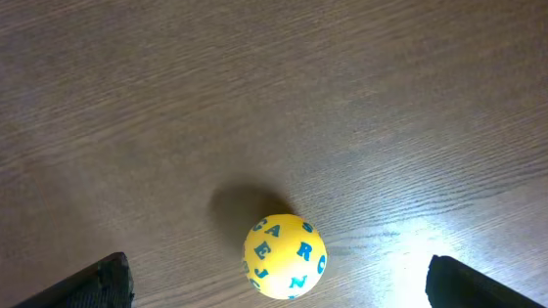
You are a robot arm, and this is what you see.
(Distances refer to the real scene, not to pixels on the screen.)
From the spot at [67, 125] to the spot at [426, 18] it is 12.3 in.
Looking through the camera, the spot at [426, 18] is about 10.6 in away.
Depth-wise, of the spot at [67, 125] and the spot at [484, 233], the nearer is the spot at [67, 125].
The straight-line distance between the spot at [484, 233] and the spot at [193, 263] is 11.1 in.
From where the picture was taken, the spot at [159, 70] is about 10.2 in away.
